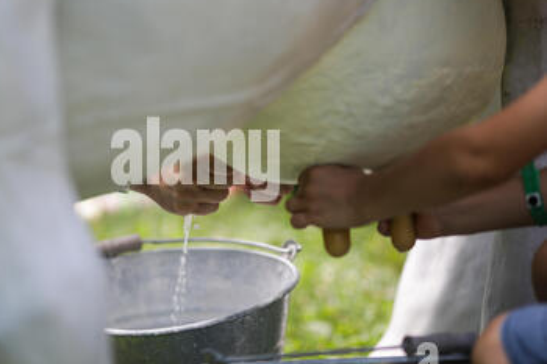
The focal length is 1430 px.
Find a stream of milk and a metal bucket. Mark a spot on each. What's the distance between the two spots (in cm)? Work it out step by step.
Stream of milk: pixel (182, 274), depth ≈ 193.3 cm
Metal bucket: pixel (205, 314), depth ≈ 193.1 cm
Difference in the image plane ≈ 6.3 cm
Depth difference = 193.3 - 193.1 = 0.2 cm
Total distance = √(difference in the image plane² + depth difference²) = √(6.3² + 0.2²) = 6.3 cm
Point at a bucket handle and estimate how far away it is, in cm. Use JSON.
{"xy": [139, 242], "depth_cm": 188.0}
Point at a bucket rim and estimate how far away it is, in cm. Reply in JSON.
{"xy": [214, 319], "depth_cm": 162.1}
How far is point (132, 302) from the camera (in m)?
1.936
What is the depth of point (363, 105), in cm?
149.2
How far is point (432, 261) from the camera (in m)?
1.902
